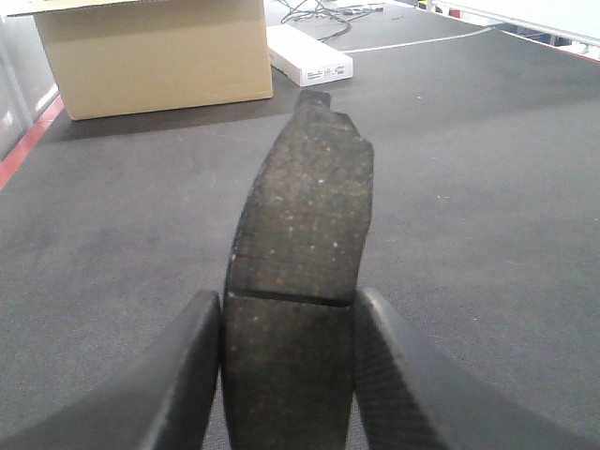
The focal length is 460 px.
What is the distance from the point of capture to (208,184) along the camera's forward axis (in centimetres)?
70.2

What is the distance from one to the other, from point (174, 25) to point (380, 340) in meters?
0.94

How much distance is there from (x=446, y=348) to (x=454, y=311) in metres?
0.05

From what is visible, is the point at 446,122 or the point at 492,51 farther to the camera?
the point at 492,51

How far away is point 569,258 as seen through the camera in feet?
1.60

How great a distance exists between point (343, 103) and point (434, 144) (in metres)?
0.27

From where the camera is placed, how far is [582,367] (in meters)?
0.37

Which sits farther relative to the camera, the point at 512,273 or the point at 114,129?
the point at 114,129

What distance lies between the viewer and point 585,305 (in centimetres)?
42.8

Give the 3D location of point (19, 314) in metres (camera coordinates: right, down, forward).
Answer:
(-0.279, 0.114, 0.483)

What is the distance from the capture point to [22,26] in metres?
1.08

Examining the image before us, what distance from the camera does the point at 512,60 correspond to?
44.48 inches

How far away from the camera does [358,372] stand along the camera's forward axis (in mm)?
112

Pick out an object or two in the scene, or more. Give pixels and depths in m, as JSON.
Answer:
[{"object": "white box", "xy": [309, 57], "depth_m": 1.129}, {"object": "cardboard box", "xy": [159, 51], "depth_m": 0.944}, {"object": "conveyor", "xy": [487, 187], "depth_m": 0.625}]

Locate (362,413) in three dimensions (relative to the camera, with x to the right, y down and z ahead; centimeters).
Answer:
(1.7, 5.0, 11.0)

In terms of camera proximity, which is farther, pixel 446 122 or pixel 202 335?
pixel 446 122

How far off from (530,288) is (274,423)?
16.21 inches

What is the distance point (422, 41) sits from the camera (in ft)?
4.52
